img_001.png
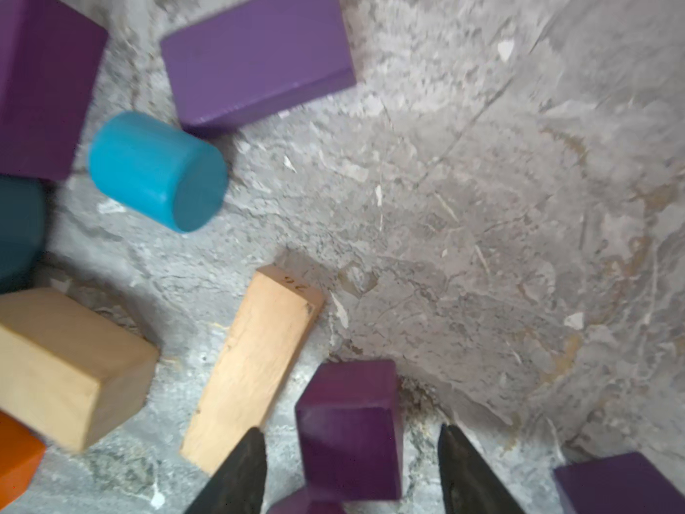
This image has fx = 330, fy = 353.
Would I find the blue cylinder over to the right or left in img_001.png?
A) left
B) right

A

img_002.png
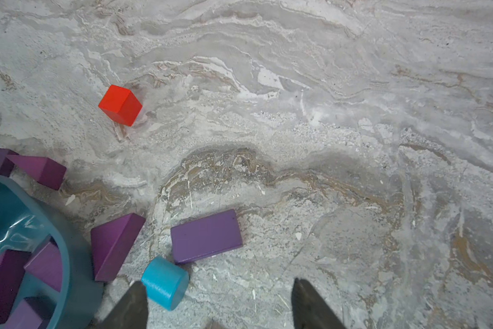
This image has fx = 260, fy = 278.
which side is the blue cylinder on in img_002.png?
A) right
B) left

B

